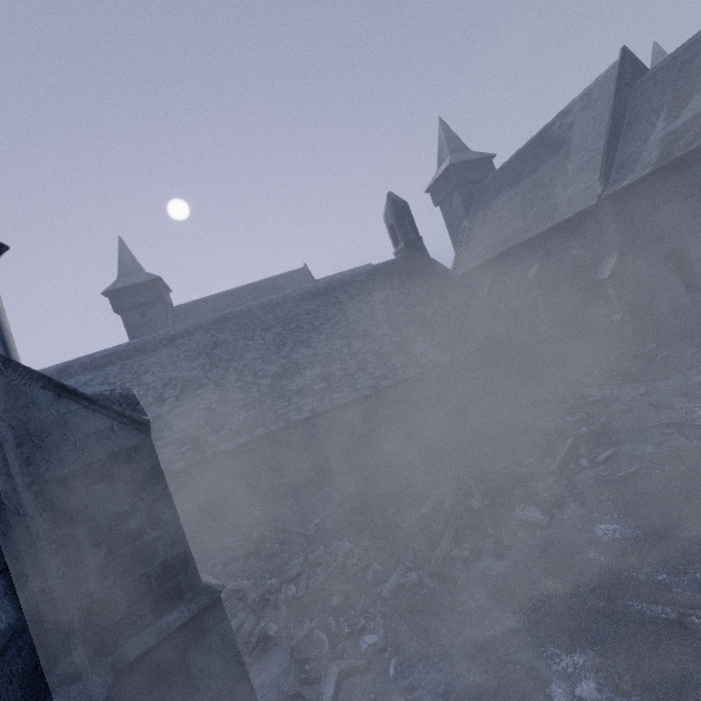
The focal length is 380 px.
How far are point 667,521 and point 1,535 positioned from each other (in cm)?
908

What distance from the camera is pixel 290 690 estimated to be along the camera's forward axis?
19.4ft

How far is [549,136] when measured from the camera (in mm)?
21562

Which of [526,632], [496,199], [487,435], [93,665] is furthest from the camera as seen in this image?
[496,199]

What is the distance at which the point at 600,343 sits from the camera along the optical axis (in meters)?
19.0

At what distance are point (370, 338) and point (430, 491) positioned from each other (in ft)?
29.4

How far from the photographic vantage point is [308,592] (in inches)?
316

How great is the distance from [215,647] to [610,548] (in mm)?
6297

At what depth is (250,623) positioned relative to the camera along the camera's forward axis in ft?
23.8

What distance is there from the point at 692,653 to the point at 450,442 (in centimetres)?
854

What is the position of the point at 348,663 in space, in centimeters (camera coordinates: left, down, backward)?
(4, 493, -601)

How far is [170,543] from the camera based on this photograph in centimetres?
514

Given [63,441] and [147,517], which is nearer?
[63,441]

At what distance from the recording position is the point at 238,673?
5209 mm

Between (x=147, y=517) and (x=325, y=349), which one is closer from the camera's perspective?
(x=147, y=517)

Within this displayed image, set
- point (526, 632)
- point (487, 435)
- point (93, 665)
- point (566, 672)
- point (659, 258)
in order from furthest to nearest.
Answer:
point (659, 258) > point (487, 435) > point (526, 632) > point (566, 672) > point (93, 665)

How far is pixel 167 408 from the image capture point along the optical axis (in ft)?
52.5

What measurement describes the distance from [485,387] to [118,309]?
2774cm

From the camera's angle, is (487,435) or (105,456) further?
(487,435)

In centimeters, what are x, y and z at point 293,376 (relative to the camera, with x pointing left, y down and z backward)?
(249, 114, -1666)

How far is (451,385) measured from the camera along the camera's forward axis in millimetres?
16627

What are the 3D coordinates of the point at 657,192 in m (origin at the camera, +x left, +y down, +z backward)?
(-12.09, -6.21, -14.67)

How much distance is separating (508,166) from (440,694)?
28245mm
